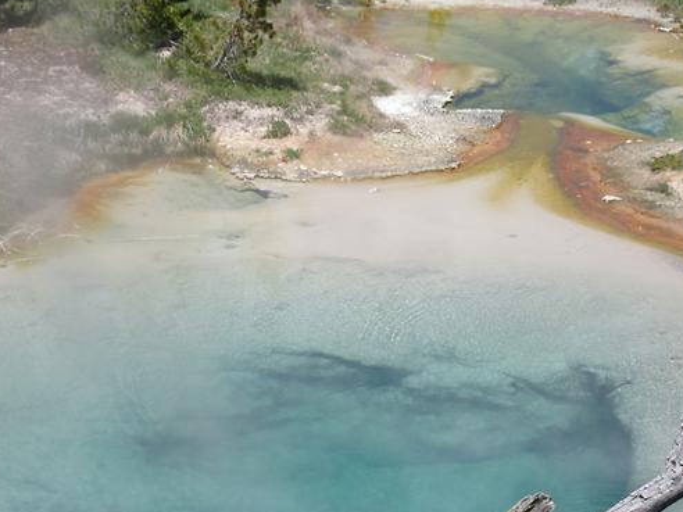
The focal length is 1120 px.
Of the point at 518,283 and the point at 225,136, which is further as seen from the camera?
the point at 225,136

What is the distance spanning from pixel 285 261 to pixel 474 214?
13.2ft

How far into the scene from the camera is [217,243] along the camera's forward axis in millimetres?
18781

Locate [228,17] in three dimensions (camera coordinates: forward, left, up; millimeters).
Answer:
(28488, 2849, 5978)

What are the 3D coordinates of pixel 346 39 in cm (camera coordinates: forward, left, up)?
(2910, -11, 552)

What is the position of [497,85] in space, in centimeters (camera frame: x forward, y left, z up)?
(2742, -374, 409)

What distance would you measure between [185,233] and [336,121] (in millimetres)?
5954

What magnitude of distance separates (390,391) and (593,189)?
868cm

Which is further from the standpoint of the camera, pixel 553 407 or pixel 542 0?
pixel 542 0

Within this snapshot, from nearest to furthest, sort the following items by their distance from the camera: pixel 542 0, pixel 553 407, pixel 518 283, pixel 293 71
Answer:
pixel 553 407 < pixel 518 283 < pixel 293 71 < pixel 542 0

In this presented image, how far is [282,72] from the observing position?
2594 centimetres

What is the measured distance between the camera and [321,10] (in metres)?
31.6

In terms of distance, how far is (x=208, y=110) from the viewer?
2374 centimetres

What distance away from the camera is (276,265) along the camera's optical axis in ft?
59.5

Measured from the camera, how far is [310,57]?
2697cm

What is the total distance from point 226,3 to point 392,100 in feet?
21.0

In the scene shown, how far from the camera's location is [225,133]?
23108 mm

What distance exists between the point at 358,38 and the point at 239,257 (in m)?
13.1

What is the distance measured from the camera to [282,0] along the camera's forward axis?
101 ft

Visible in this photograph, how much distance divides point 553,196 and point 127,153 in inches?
324

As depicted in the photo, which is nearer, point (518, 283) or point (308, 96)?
point (518, 283)

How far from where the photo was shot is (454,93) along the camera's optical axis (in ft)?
87.6

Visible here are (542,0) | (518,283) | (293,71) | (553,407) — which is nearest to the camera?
(553,407)
